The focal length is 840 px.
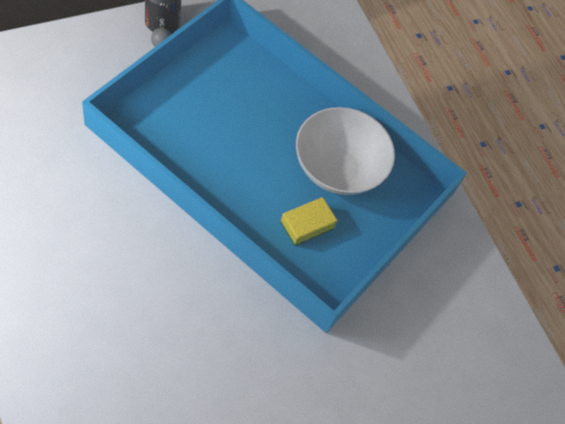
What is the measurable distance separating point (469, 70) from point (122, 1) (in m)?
1.124

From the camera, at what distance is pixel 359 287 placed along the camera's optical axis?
4.682 ft

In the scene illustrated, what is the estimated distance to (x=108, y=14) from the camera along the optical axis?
1.724 meters

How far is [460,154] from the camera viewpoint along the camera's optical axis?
8.083 feet

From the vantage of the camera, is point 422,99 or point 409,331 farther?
point 422,99

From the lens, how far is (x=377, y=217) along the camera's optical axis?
158.2 cm

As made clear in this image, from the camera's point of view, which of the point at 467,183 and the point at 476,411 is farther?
the point at 467,183

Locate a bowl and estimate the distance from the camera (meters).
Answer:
(344, 150), 1.639 meters

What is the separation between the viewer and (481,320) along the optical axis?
151.4 centimetres

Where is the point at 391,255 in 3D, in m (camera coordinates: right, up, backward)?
(0.190, -0.076, -1.465)

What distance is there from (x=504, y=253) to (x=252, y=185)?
1017 mm

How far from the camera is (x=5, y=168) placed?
1.523 metres

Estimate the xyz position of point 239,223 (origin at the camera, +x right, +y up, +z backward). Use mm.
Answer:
(-78, -22, -1534)

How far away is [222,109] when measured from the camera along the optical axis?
5.411 feet

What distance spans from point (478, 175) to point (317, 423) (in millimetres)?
1255

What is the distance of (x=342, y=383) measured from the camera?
1420 millimetres

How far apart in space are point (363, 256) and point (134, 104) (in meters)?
0.527

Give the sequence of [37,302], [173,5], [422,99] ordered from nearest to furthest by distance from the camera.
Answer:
[37,302]
[173,5]
[422,99]
